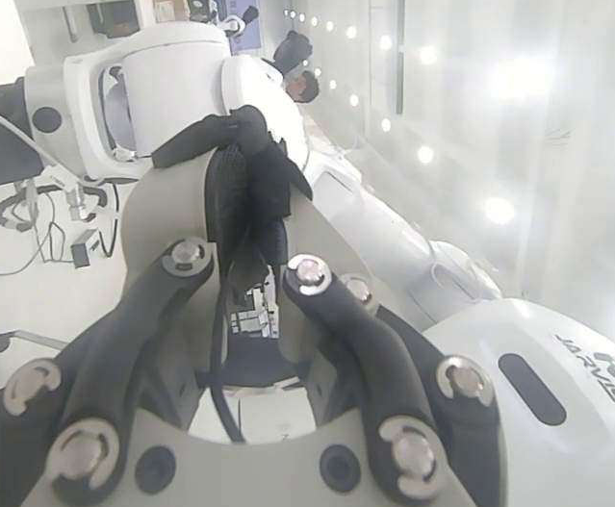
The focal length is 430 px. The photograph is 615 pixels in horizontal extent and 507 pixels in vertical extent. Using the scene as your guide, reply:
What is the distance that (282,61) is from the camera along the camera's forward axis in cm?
230.6

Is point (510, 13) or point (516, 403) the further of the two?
point (510, 13)

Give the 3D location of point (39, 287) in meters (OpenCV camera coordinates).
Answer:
(-1.180, 0.134, 1.827)

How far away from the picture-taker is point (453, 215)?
6.122 m

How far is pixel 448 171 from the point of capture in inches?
236.42

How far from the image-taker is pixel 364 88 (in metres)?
6.726

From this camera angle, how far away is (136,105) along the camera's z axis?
0.823 ft

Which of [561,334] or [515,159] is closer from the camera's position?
[561,334]

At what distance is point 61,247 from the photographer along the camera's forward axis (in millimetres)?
2046

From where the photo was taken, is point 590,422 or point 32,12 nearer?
point 590,422

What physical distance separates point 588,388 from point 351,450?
1.385 ft

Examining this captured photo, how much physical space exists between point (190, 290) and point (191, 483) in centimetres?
3.5

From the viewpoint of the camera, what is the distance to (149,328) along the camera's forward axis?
82mm

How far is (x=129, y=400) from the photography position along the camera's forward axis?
74 millimetres

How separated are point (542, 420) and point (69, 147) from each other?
43.0cm

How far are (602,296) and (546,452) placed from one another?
509.3 cm

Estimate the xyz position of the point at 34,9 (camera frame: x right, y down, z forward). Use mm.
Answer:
(-1262, -1117, 1656)

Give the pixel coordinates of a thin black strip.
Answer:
[218, 371]
